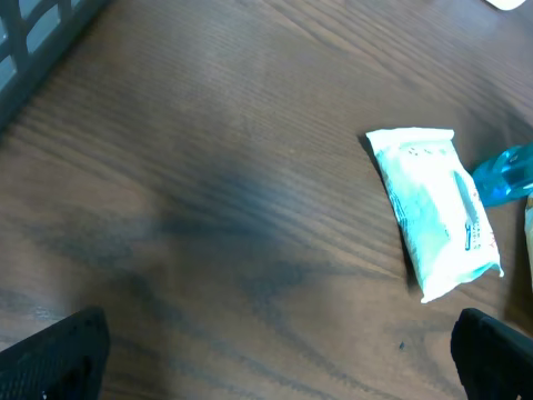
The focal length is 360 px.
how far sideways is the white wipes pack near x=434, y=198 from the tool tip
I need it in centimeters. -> 10.4 cm right
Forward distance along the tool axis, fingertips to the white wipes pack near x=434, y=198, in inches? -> 5.7 in
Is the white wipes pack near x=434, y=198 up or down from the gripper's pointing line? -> down
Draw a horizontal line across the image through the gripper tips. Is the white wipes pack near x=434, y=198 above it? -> yes
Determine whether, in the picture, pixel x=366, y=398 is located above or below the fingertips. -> below
